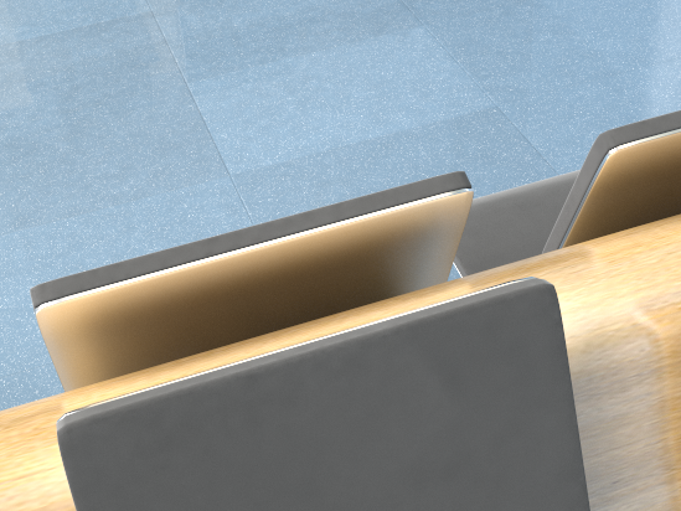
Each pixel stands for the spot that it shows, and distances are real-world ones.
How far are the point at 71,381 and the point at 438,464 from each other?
46cm

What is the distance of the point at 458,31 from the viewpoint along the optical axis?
3243mm

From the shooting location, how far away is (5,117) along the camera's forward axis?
3.06 m

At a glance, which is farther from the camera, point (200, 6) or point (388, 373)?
point (200, 6)

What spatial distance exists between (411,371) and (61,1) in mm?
2882

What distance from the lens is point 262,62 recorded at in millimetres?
3187

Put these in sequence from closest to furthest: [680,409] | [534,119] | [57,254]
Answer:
1. [680,409]
2. [57,254]
3. [534,119]

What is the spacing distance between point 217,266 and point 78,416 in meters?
0.24

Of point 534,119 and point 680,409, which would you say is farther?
point 534,119

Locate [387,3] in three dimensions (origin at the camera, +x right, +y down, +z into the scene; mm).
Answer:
(146, -787, 3411)

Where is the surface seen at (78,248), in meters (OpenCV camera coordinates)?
(-0.62, -0.02, 2.59)

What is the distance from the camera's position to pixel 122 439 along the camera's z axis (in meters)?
0.99

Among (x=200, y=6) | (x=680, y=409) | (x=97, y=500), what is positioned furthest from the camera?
(x=200, y=6)

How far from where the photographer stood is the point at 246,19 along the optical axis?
3.40 m

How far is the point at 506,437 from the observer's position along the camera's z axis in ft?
3.61

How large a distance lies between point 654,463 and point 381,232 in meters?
0.40

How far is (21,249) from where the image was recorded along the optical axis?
2598 mm

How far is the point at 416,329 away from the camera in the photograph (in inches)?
41.0

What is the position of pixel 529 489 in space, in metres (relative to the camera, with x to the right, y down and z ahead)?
(0.19, 0.23, 1.12)

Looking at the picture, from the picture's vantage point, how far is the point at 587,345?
119 centimetres

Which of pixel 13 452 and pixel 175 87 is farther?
pixel 175 87

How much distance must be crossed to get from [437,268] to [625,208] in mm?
254

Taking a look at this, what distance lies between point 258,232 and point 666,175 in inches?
20.6
